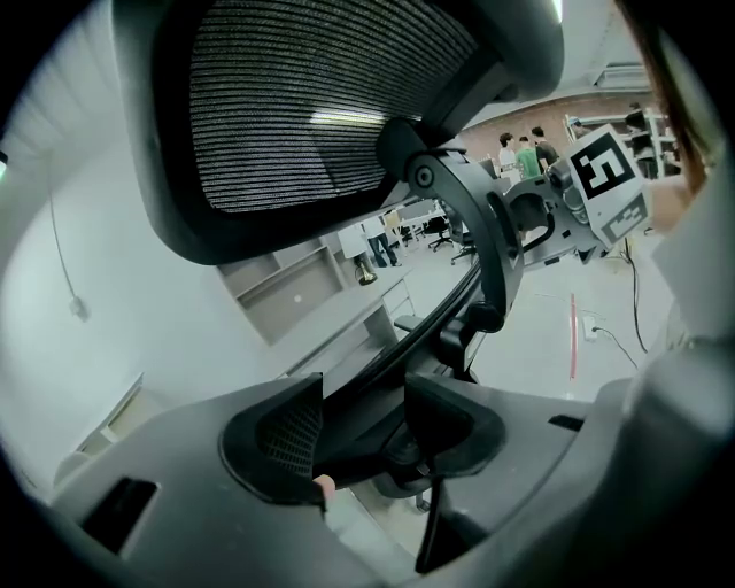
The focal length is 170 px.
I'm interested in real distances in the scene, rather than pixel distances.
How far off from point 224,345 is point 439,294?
205.3 cm

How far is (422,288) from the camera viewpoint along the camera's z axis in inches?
87.34

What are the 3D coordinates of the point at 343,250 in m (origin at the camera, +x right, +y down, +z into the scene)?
(-0.148, -0.265, 1.070)

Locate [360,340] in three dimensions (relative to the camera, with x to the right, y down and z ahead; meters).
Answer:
(-0.058, 0.375, 1.330)

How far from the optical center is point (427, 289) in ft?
7.019

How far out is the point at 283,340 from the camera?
0.914m

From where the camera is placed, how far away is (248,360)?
2.883 ft

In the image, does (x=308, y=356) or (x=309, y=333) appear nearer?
(x=308, y=356)

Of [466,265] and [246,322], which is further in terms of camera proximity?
[466,265]

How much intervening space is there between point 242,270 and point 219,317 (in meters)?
0.289

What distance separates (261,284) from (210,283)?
0.278 meters

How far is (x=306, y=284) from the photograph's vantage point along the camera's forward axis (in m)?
1.106

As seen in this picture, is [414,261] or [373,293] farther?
[414,261]

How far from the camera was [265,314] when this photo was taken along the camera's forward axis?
958 mm

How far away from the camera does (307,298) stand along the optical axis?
1125mm

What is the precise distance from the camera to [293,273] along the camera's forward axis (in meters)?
1.046

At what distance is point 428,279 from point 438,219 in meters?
1.337
